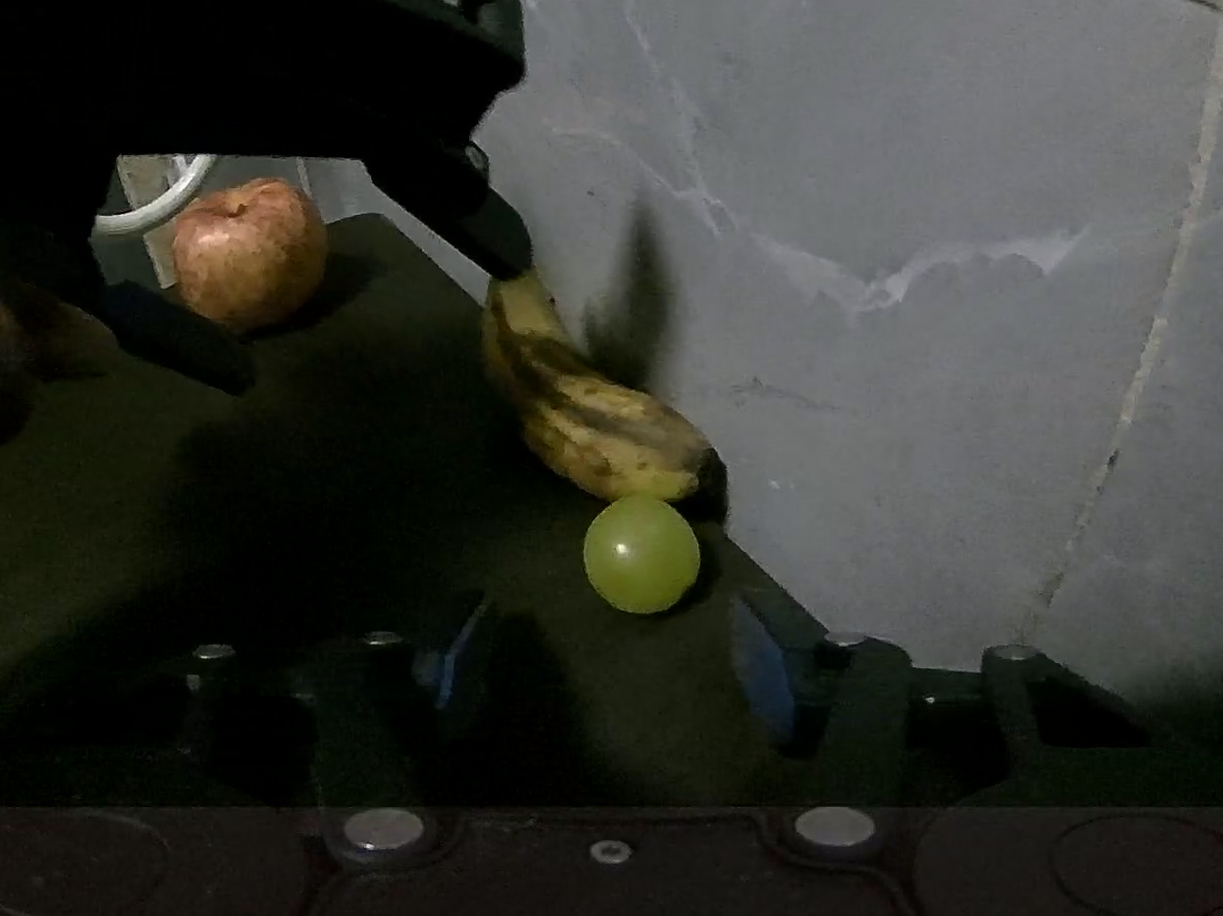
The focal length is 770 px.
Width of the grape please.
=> roughly 2.8 centimetres
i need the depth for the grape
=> roughly 16.9 centimetres
